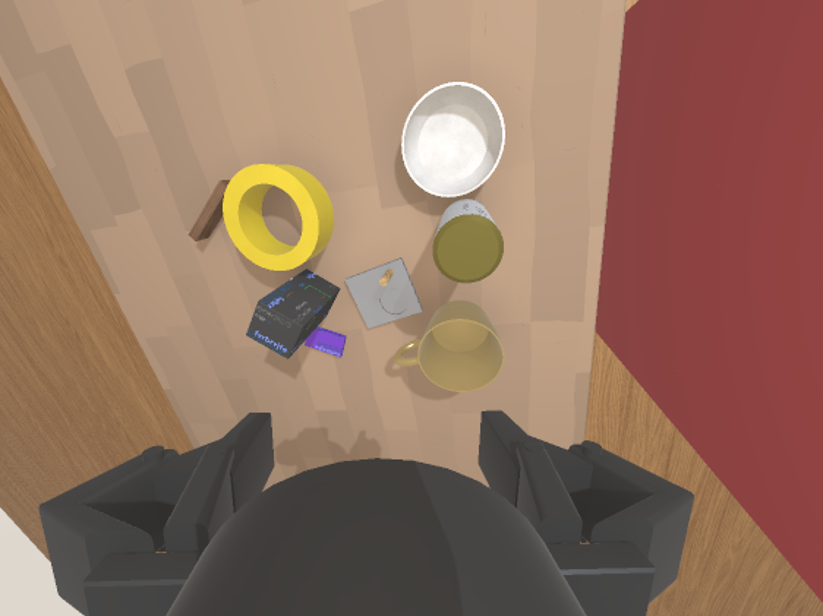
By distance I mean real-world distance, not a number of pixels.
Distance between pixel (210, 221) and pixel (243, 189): 88 mm
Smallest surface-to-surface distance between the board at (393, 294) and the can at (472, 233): 55 mm
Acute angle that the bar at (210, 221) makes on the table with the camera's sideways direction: 45 degrees
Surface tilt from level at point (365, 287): 0 degrees
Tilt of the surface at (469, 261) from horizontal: 0 degrees
